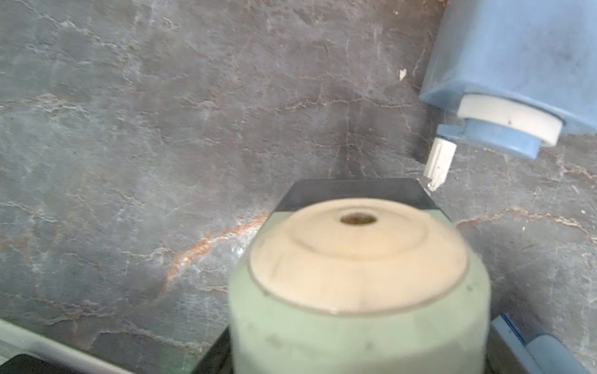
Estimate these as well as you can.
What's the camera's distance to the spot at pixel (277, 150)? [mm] About 182 mm from the camera.
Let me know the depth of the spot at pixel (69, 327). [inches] That's 8.5 in.
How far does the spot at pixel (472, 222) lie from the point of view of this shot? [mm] 169 mm or so.
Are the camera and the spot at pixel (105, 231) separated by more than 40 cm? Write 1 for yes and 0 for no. 0
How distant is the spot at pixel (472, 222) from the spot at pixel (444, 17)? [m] I'd say 0.104 m.
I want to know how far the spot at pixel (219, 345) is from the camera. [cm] The camera is 9.3 cm from the spot at pixel (219, 345).
